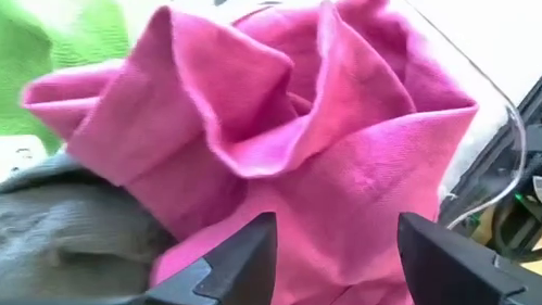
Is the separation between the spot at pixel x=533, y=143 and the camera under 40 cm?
Yes.
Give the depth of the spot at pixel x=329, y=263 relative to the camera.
~13.7 cm.
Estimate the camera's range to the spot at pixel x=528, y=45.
~25.8 cm.
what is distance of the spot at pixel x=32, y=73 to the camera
~20.4 cm.
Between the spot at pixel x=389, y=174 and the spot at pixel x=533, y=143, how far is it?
~16.5 cm.
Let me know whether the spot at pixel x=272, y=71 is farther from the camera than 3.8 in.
Yes.
